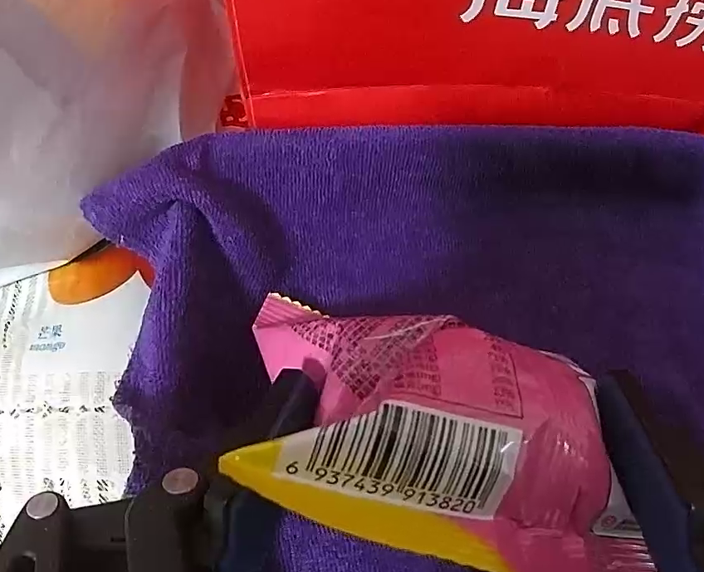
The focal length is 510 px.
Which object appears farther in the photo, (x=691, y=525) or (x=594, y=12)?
(x=594, y=12)

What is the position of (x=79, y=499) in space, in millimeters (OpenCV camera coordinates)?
(-92, 70, 140)

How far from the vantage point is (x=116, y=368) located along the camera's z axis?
0.161 meters

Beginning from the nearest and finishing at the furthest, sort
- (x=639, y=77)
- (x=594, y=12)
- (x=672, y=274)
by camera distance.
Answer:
(x=594, y=12), (x=639, y=77), (x=672, y=274)

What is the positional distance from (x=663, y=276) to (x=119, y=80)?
0.203 m

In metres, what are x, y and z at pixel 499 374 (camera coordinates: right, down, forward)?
(0.026, 0.016, 0.087)

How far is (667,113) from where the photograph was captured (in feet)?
0.527

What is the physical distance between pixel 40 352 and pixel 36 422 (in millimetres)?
26

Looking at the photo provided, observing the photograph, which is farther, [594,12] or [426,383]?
[594,12]

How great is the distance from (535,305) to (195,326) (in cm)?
10.9

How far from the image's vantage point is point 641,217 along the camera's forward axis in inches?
6.99

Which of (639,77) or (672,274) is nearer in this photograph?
(639,77)

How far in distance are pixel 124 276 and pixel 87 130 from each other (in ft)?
0.193

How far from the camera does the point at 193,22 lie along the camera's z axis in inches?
6.37

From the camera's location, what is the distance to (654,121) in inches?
6.48

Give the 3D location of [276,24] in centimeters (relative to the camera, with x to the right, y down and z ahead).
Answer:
(-2.3, -7.1, 12.7)

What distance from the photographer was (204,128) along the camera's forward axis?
0.180 metres

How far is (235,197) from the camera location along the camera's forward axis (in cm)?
15.8

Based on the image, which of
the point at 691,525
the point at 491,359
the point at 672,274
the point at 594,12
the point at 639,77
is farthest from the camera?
the point at 672,274

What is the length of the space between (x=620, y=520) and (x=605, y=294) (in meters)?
0.105

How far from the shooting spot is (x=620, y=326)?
16.1 centimetres

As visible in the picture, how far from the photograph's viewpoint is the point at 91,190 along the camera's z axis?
0.489ft
